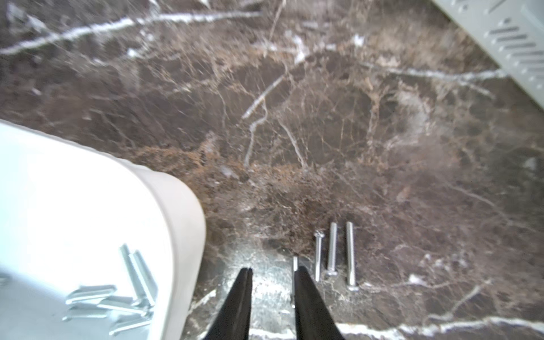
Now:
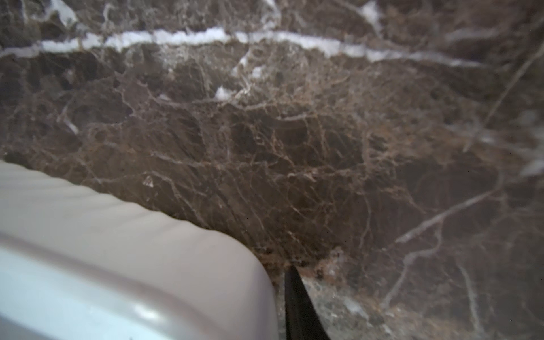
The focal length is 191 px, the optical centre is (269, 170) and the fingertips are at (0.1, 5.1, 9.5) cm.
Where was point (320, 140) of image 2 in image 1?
[189, 66]
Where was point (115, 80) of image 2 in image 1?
[67, 56]
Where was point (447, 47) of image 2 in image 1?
[242, 8]
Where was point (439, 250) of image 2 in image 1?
[268, 117]
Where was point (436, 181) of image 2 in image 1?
[255, 76]
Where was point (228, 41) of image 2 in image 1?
[133, 24]
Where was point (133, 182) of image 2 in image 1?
[76, 119]
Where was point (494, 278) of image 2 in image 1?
[301, 127]
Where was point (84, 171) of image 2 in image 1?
[41, 119]
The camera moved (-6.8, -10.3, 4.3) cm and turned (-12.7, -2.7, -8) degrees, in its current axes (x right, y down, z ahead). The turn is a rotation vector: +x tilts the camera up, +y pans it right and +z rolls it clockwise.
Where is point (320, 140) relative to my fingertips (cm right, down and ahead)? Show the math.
Match in image 1: (189, 66)
Lens distortion: small, but non-square pixels can throw off triangulation
Depth by eye ≈ 9.0 cm
Right of the camera = (x − centre x) × depth / focal length = (320 − 269) × 9.0 / 191 = 2.4 cm
Down from the camera = (y − centre y) × depth / focal length = (140 − 170) × 9.0 / 191 = -1.4 cm
From the fingertips = (right, down, depth) − fingertips = (2.4, -1.4, 9.0) − (0.1, 5.1, 9.5) = (2.3, -6.5, -0.5) cm
Between the fingers? no
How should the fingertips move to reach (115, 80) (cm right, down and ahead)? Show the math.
Match in image 1: (67, 56)
Lens distortion: small, but non-square pixels can throw off triangulation
Depth by eye ≈ 10.1 cm
Right of the camera ≈ -8.2 cm
Down from the camera ≈ -4.5 cm
From the fingertips = (right, down, depth) − fingertips = (-8.2, -4.5, 10.1) − (0.1, 5.1, 9.5) = (-8.3, -9.6, 0.6) cm
Between the fingers? no
